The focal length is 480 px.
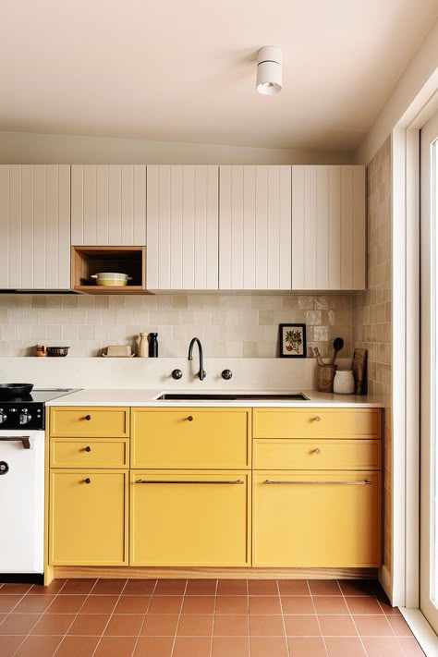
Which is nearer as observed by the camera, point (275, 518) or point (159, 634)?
point (159, 634)

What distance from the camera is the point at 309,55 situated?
6.97 ft

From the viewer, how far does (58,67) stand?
228 centimetres

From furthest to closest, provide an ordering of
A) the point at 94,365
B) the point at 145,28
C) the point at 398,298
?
the point at 94,365 > the point at 398,298 > the point at 145,28

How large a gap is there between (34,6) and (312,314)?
221cm

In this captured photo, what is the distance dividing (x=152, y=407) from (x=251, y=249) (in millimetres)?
1077

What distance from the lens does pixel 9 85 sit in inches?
97.3

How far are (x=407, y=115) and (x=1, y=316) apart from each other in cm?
267

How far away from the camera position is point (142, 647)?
1.99m

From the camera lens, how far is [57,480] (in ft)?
8.29

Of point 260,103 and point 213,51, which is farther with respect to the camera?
point 260,103

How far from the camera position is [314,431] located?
2.53m

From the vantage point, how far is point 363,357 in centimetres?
287

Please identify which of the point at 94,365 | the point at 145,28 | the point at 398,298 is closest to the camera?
the point at 145,28

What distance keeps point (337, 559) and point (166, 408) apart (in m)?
1.18

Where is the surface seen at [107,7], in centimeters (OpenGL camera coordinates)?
(-42, 121, -183)

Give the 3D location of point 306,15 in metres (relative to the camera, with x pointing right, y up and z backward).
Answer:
(0.33, 1.20, -1.85)

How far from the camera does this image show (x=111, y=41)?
2.05 metres

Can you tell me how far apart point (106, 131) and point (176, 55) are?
1014mm

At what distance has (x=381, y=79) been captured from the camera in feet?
7.53

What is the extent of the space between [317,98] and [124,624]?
2.69 m

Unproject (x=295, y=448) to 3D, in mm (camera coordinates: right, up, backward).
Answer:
(398, -627, -2527)

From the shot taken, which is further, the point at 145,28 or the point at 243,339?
the point at 243,339
